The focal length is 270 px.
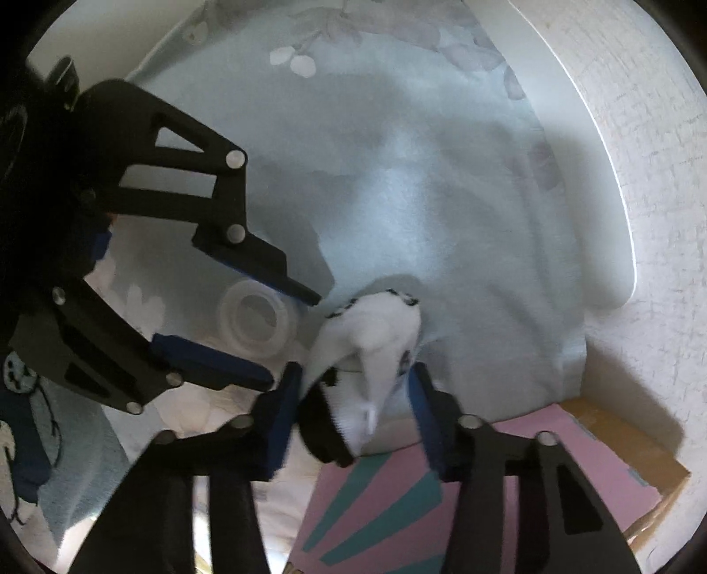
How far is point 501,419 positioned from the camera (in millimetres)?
114

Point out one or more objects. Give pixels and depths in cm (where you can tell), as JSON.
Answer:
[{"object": "cardboard box", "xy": [627, 446]}, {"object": "sock", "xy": [376, 340], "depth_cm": 9.4}]

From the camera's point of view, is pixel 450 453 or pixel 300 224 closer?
pixel 450 453

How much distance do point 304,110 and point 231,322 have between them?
0.11 metres

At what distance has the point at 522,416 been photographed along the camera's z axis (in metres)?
0.12

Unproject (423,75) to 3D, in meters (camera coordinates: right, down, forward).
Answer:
(0.034, -0.108, 0.096)

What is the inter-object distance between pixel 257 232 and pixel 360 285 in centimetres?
5.1

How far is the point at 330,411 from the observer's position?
92 mm

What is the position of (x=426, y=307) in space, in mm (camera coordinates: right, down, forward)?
(30, 4, 109)

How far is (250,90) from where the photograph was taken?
4.03 inches

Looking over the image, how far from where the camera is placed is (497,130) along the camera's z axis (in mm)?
99

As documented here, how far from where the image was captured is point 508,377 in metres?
0.11

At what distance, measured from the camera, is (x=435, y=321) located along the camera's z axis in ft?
0.36

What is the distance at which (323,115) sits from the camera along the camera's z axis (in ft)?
0.34

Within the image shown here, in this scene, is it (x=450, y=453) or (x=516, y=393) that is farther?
(x=516, y=393)

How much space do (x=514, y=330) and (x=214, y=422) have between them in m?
0.16

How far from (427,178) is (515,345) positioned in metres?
0.09
